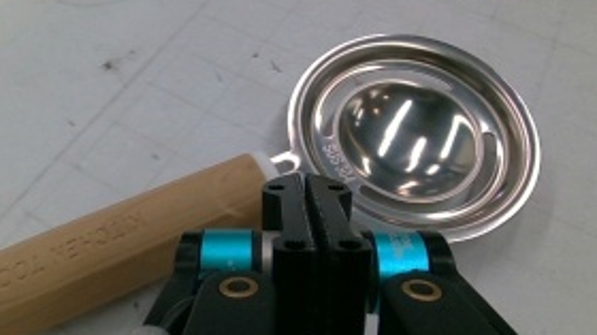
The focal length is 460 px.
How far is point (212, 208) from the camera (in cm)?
11.6
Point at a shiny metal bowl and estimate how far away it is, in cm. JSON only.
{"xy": [412, 124], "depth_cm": 14.3}
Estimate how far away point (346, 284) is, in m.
0.073
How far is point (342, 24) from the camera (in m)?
0.178
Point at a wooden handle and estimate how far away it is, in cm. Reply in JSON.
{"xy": [99, 257], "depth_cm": 11.0}
